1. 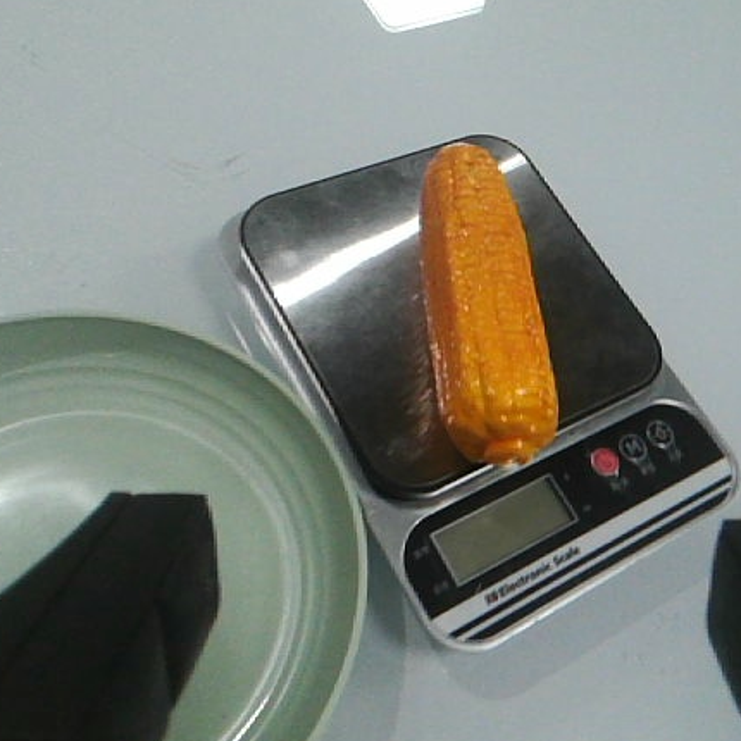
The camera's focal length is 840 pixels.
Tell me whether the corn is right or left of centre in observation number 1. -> right
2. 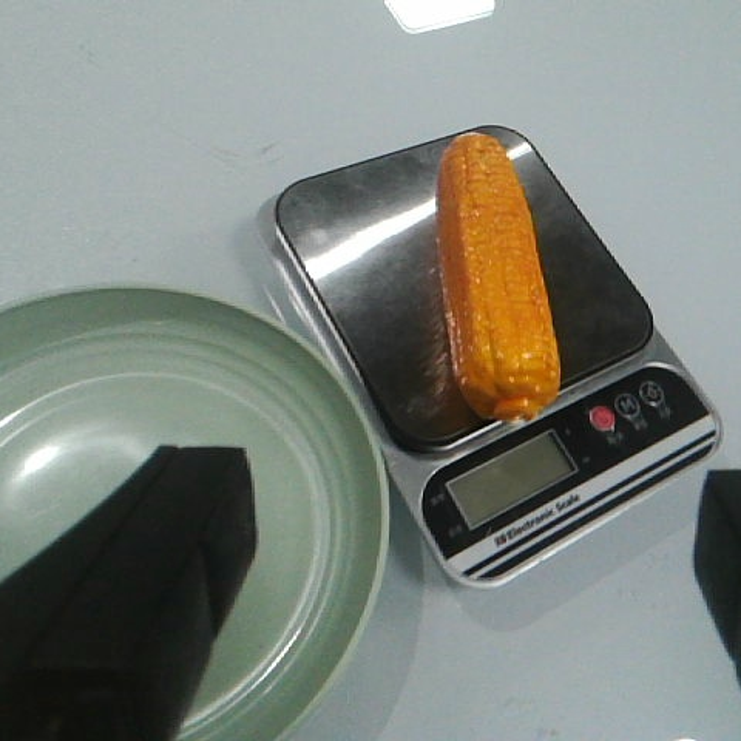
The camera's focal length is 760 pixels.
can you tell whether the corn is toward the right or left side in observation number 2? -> right
